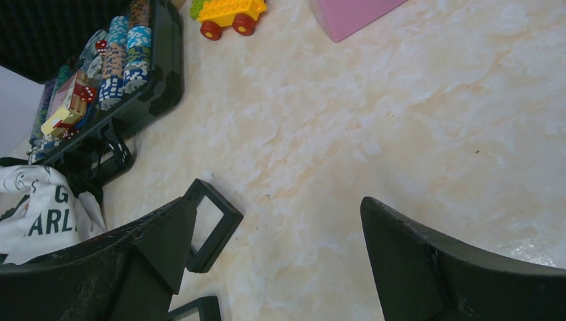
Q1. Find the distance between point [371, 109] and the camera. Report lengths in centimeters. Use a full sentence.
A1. The depth of point [371, 109] is 25.3 cm.

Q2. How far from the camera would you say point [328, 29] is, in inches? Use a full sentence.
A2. The distance between the lens and point [328, 29] is 11.4 in.

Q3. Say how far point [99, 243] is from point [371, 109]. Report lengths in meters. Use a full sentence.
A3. The distance of point [99, 243] from point [371, 109] is about 0.225 m.

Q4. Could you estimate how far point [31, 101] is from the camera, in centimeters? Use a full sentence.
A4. Seen from the camera, point [31, 101] lies at a depth of 64.2 cm.

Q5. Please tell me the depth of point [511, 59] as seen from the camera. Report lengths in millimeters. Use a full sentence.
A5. In camera coordinates, point [511, 59] has a depth of 209 mm.

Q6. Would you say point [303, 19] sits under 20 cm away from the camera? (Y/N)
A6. N

